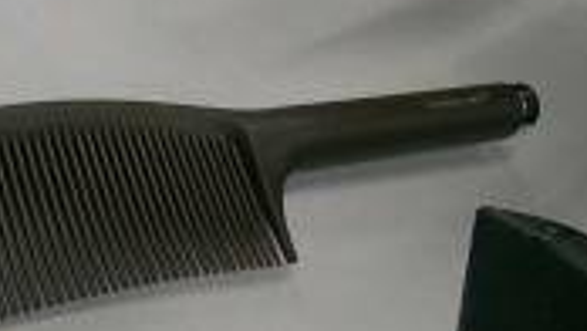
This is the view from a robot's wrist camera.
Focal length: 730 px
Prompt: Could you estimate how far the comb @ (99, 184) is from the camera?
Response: 6.7 in.

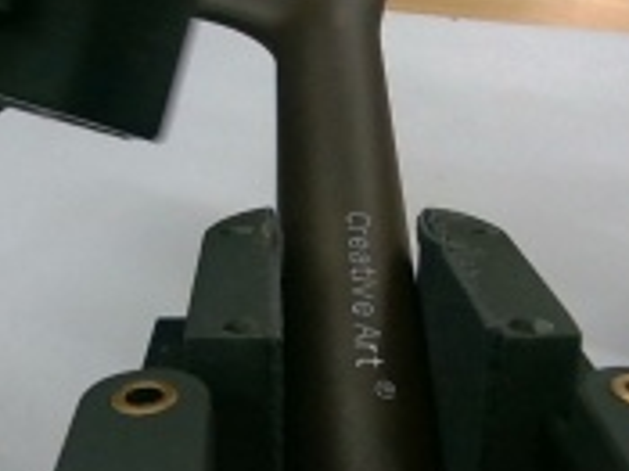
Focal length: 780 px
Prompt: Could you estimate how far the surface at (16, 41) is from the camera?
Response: 3.0 in.

